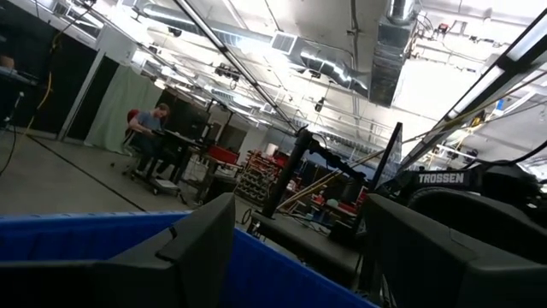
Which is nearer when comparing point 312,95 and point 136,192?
point 136,192

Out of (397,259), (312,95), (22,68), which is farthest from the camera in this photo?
(312,95)

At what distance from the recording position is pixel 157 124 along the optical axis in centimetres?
357.9

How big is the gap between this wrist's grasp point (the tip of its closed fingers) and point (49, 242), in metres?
0.317

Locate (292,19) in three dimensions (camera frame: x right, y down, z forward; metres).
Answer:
(0.183, -1.507, 3.071)

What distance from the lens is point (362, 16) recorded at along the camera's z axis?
2.572 metres

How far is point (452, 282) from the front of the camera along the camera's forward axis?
6.1cm

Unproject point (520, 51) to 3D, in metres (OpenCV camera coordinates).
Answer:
(1.179, -0.494, 1.318)

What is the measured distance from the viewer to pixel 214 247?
0.259 feet

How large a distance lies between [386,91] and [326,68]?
706 millimetres

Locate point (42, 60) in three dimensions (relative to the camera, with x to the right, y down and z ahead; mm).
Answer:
(-1829, -733, 2135)

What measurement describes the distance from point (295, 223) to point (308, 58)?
2373 mm

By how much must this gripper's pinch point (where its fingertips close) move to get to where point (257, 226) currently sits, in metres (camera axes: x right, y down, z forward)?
(-0.079, 0.247, 0.913)

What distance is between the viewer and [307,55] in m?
3.092

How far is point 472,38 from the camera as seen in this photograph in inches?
86.07

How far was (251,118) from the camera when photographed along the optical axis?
5.002m

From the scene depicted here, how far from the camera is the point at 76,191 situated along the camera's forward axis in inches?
101.91

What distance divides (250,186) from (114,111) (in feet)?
7.375

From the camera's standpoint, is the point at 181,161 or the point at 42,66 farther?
the point at 181,161

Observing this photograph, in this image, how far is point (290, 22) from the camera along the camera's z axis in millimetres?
3146

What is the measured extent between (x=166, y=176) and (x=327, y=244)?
10.238 feet

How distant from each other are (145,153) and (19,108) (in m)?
1.450

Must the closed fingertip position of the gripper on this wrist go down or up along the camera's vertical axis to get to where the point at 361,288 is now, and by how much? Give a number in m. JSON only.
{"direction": "down", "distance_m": 0.283}

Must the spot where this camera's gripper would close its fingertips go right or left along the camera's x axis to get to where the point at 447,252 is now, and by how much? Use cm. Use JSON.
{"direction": "right", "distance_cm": 2.9}

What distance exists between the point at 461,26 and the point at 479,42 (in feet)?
0.670

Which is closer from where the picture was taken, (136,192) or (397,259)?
(397,259)

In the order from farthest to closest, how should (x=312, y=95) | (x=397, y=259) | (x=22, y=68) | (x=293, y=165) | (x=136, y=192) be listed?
(x=312, y=95) > (x=136, y=192) > (x=22, y=68) > (x=293, y=165) > (x=397, y=259)
